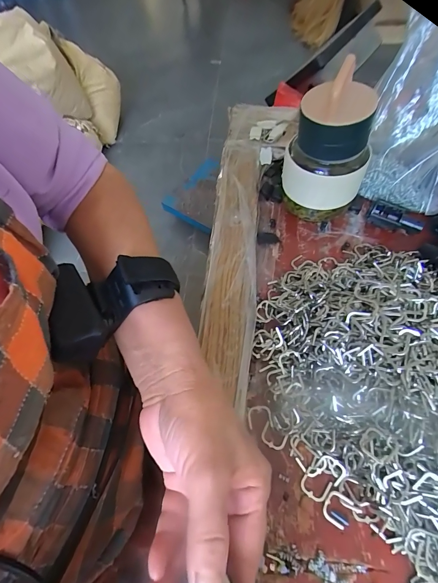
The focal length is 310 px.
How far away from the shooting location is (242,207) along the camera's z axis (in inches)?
13.04

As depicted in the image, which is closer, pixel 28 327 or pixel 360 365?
pixel 28 327

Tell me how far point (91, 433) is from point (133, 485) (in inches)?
3.34

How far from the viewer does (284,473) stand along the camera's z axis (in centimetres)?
22.4

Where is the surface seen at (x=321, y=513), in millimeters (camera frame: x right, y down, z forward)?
(69, 150, 211)

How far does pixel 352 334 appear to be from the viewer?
0.757 ft

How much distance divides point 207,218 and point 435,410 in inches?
42.74

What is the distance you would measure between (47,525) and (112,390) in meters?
0.101

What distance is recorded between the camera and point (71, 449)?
0.219m

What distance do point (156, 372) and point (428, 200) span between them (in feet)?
1.052

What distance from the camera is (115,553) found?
27.7 cm

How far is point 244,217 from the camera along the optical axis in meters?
0.327

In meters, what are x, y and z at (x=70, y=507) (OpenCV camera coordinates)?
(-0.109, 0.159, 0.229)

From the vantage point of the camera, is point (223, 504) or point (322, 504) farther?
point (322, 504)

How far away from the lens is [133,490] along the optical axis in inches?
11.57

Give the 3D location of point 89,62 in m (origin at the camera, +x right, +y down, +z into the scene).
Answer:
(-0.686, -1.217, 1.660)

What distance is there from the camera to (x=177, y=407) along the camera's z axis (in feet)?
0.547

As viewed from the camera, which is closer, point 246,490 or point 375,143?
point 246,490

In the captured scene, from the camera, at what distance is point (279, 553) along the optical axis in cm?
20.3

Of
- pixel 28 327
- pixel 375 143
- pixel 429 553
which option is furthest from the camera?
pixel 375 143

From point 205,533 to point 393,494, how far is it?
5.29 inches

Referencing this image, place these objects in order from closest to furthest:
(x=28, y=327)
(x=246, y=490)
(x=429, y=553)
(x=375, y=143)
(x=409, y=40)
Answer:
(x=28, y=327)
(x=246, y=490)
(x=429, y=553)
(x=409, y=40)
(x=375, y=143)

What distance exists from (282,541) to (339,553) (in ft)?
0.117
